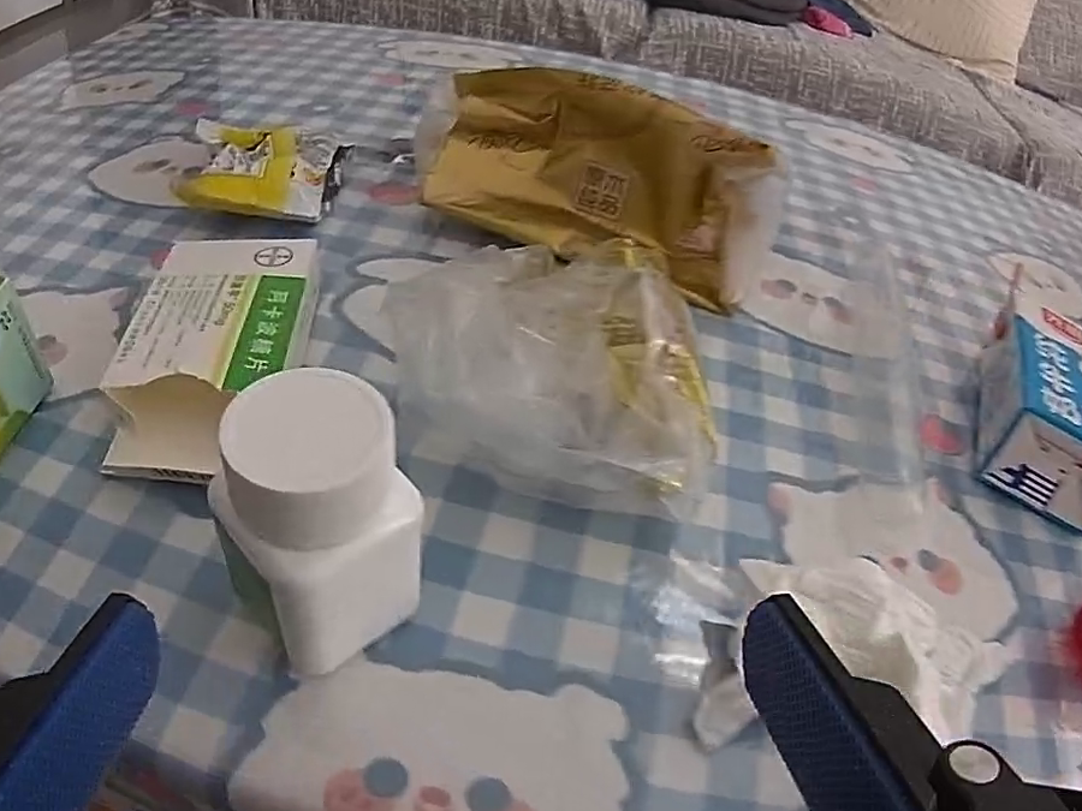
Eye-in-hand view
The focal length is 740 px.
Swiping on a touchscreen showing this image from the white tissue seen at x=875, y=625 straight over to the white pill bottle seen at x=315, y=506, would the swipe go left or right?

left

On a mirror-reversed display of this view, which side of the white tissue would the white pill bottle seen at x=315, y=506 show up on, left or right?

right

